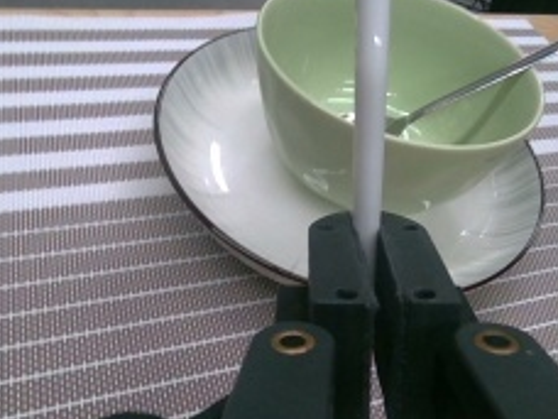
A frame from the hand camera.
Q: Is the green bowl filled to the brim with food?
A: No, it isn't.
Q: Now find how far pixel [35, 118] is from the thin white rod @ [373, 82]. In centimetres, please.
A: ~21.7 cm
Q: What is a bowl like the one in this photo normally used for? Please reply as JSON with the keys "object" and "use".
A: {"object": "bowl", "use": "holding food such as soup or cereal"}
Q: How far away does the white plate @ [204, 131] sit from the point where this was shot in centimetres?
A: Depth: 25.7 cm.
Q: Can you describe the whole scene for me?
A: A pale green bowl with a metal utensil in it sits on a white plate with a dark rim. The plate rests on a striped woven mat. In the foreground, black gripper jaws hold a thin white rod upright.
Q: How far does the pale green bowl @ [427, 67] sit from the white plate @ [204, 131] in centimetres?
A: Estimated: 11.5 cm.
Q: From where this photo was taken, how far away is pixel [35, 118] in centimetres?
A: Approximately 26.2 cm.
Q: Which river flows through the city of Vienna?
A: The Danube.
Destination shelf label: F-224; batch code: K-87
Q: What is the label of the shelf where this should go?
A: The destination shelf label is F-224.
